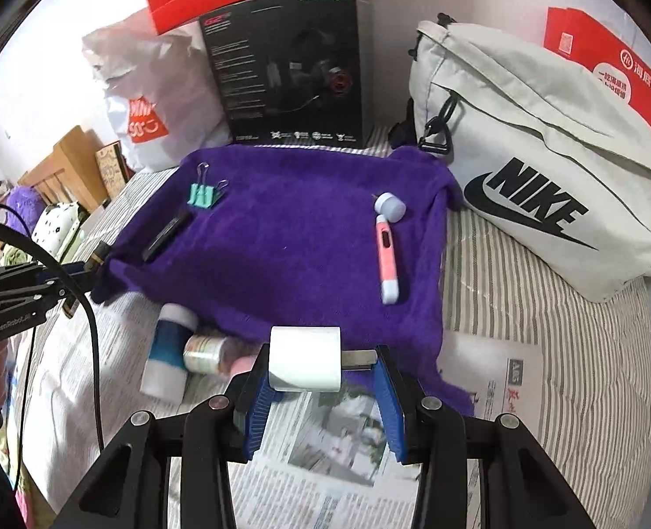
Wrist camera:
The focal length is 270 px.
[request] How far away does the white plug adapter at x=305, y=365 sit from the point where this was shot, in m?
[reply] 0.098m
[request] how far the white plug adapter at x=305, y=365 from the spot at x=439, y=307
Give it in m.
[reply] 0.114m
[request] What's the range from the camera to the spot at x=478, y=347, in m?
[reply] 0.175m
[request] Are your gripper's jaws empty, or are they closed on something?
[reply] They are closed on a white block-shaped object with metal on one side.
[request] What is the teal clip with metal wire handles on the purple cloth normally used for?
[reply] Holding sheets of paper together
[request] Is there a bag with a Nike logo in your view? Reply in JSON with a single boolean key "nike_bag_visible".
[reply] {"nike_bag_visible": true}
